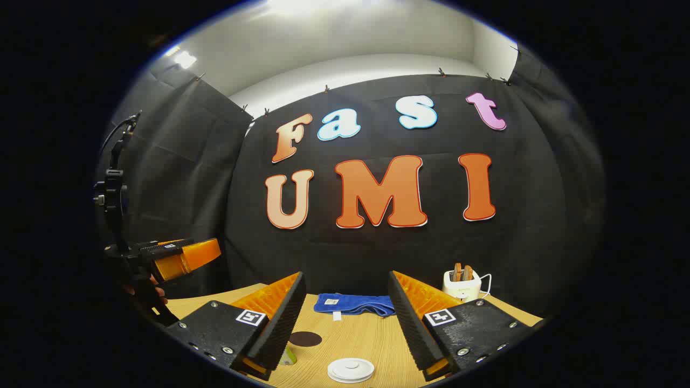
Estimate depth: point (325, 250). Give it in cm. 69.8
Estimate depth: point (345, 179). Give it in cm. 72.3
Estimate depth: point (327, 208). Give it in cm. 72.3
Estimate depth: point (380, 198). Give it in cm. 66.0
